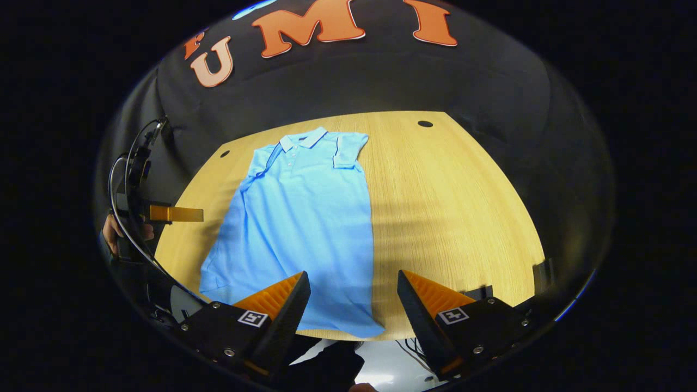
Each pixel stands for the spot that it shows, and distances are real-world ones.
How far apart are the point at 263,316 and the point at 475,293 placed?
0.891 feet

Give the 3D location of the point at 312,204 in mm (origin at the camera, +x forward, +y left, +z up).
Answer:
(332, 71, -10)

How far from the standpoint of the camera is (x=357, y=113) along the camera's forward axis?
612mm

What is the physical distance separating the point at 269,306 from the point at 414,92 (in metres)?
0.73

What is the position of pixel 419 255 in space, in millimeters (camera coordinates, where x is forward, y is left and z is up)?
(240, -107, -95)

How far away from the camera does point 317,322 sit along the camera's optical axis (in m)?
0.19

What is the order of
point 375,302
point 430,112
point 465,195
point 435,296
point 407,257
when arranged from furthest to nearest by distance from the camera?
point 430,112, point 465,195, point 407,257, point 375,302, point 435,296

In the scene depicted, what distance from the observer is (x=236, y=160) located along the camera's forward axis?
539 mm

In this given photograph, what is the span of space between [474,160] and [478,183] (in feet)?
0.30

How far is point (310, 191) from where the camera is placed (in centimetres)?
35.8

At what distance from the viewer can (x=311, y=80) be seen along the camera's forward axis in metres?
0.47

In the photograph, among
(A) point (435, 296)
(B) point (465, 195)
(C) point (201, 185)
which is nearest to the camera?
(A) point (435, 296)

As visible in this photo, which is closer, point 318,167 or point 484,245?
point 484,245

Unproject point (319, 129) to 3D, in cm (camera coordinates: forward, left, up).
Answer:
(52.5, 10.0, 26.4)

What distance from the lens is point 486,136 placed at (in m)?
0.52

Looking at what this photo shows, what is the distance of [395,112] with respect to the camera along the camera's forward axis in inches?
22.88

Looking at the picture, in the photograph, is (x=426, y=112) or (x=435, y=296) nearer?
(x=435, y=296)

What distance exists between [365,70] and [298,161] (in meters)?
0.42

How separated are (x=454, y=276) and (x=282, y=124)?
0.81m

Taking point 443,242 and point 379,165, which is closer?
point 443,242

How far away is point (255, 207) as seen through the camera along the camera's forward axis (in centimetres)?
34.3

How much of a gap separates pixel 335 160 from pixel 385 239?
0.24 m

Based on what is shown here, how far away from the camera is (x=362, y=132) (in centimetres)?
50.4
